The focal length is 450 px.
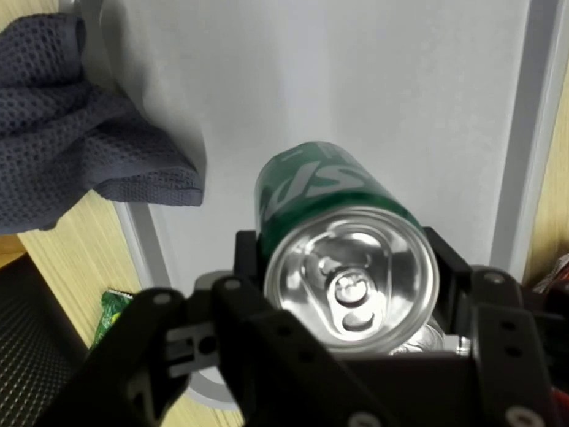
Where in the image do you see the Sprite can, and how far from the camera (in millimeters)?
[326,180], 157 millimeters

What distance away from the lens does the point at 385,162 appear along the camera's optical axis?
12.95 inches

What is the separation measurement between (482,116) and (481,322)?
249mm

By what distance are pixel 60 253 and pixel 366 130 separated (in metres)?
0.273

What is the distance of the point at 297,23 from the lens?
0.280 meters

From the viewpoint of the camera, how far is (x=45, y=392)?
675mm

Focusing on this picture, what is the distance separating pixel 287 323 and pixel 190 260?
29.0 cm

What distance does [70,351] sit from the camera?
30.36 inches

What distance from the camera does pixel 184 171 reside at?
1.072 feet

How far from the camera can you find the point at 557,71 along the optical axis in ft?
0.920

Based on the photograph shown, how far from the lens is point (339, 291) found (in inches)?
5.77

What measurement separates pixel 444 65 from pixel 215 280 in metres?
0.237

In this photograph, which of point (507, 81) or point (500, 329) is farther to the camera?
point (507, 81)

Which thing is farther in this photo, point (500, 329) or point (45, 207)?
point (45, 207)

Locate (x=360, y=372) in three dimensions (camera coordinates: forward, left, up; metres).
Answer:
(0.091, -0.015, -0.032)

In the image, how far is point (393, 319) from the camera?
0.488 feet

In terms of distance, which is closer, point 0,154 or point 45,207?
point 0,154

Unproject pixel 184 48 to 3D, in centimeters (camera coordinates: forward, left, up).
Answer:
(28.7, 6.6, 10.8)
